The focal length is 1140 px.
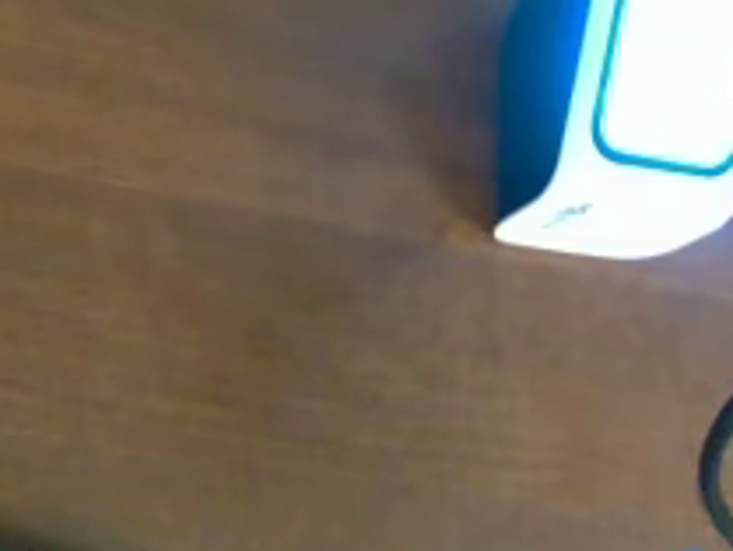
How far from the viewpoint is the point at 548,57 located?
1.665ft

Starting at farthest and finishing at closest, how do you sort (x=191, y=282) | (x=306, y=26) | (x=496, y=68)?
(x=496, y=68)
(x=306, y=26)
(x=191, y=282)

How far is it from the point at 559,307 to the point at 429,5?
14.9 cm

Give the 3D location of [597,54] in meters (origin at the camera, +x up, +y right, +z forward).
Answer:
(0.087, 0.087, 0.476)

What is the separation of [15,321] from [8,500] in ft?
0.222

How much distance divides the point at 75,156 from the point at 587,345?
248mm

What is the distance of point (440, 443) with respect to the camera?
505mm

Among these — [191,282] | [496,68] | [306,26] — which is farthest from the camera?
[496,68]

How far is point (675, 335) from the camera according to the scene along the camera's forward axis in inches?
22.62

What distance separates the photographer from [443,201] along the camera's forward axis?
20.69 inches

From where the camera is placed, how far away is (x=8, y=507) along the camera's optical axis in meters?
0.413

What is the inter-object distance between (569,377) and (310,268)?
0.132 metres

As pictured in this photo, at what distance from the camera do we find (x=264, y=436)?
467mm

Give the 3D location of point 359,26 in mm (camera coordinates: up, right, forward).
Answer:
(111, -5, 519)

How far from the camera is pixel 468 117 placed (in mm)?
539

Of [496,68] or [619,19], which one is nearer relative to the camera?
[619,19]

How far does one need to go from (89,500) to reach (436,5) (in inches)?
10.80

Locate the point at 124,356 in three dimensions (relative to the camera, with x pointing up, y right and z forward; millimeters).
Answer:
(-32, -95, 444)

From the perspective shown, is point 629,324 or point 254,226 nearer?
point 254,226

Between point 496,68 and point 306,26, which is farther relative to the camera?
point 496,68

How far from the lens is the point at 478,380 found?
0.520 m

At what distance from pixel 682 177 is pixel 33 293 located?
0.266 metres

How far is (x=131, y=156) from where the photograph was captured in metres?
0.457
